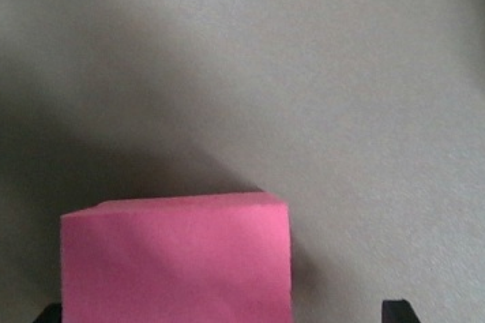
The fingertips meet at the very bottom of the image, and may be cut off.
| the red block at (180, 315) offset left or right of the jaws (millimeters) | 11 to the left |
